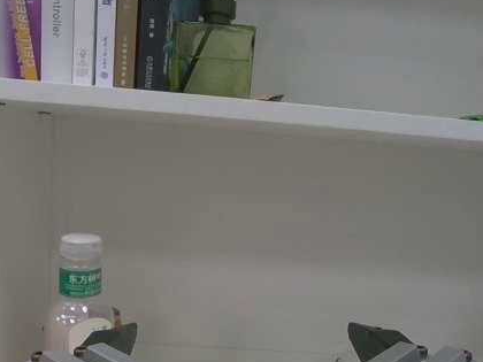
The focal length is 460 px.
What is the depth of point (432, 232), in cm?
67.4
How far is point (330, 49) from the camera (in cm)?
62.3
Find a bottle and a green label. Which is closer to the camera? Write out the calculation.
Bottle: pixel (222, 69), depth ≈ 50.3 cm
Green label: pixel (78, 284), depth ≈ 43.8 cm
Comparison: 43.8 < 50.3
Answer: green label
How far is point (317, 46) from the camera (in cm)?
62.2
